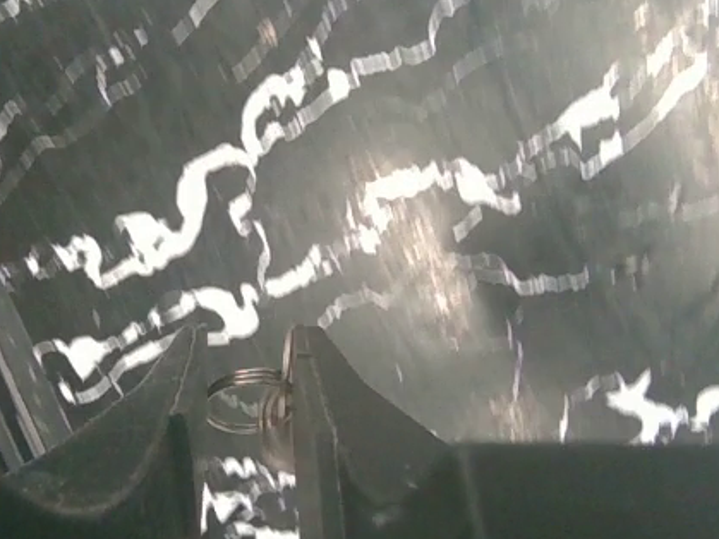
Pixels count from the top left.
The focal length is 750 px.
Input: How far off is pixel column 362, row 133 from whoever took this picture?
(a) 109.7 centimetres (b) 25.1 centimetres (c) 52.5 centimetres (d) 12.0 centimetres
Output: (b)
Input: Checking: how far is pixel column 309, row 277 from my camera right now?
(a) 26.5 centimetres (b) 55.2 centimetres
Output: (a)
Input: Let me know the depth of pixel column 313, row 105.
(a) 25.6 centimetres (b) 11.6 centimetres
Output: (a)
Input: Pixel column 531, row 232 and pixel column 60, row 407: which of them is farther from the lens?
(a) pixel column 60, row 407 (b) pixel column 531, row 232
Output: (a)
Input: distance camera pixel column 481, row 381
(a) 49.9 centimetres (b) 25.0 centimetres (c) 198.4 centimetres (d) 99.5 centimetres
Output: (b)
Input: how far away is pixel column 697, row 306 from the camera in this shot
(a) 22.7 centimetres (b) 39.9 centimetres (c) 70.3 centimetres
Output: (a)
